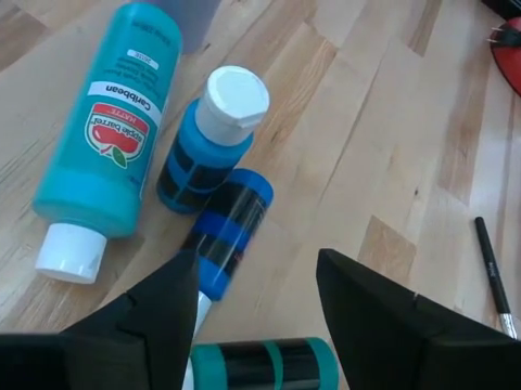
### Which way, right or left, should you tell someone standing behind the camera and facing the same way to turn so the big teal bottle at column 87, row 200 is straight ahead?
left

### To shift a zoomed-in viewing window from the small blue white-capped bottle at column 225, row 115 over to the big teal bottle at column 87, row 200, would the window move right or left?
left

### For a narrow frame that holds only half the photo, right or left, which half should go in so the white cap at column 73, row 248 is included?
left

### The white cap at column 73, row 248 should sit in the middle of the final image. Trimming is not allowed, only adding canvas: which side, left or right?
left

